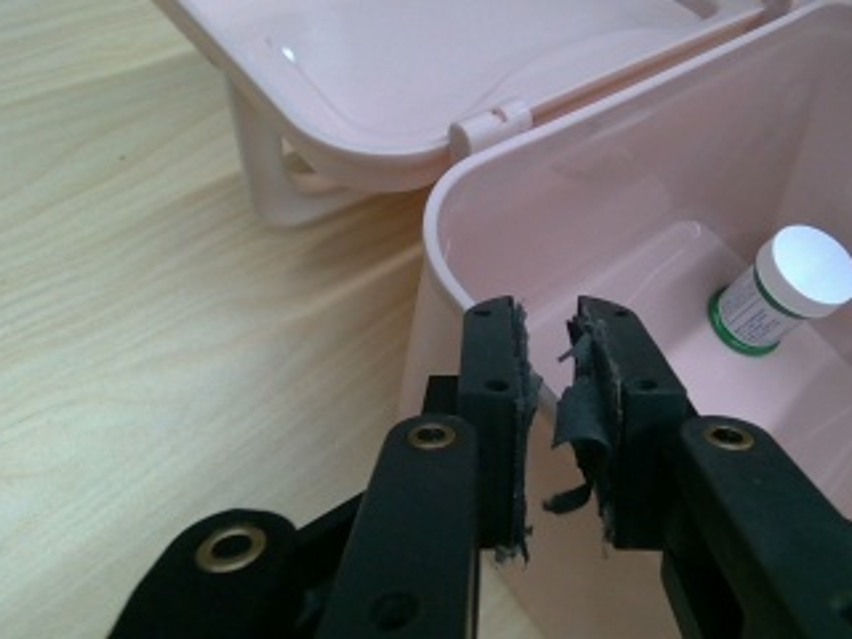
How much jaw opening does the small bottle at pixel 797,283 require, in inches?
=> It measures about 1.2 inches.
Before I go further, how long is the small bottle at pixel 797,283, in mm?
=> I make the small bottle at pixel 797,283 about 63 millimetres.
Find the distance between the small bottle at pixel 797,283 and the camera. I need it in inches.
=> Estimated at 9.2 inches.
